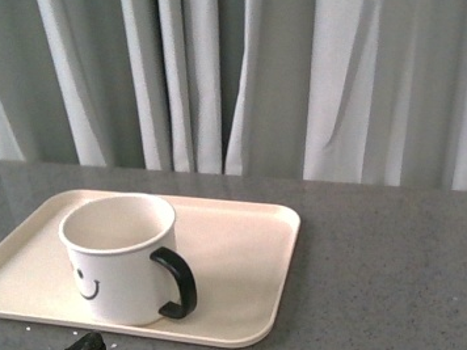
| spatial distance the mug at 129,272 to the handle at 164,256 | 1.2 in |
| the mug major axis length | 4.7 in |
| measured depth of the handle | 16.4 in |
